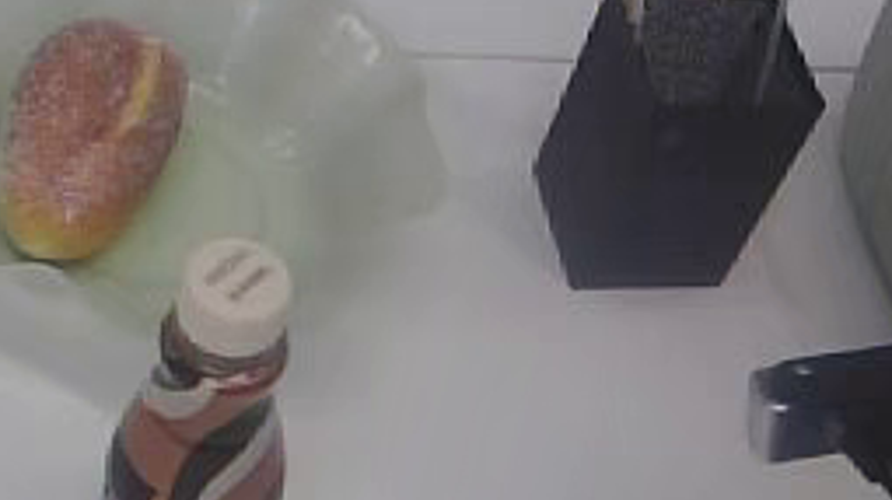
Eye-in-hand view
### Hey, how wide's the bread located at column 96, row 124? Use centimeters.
approximately 6.0 centimeters

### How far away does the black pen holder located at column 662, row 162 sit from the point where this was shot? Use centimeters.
approximately 66.6 centimeters

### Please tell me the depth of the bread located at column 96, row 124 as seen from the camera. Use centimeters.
approximately 64.6 centimeters

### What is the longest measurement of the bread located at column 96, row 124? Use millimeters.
approximately 96 millimeters

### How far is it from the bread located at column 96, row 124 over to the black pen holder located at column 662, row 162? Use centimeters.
approximately 21.7 centimeters

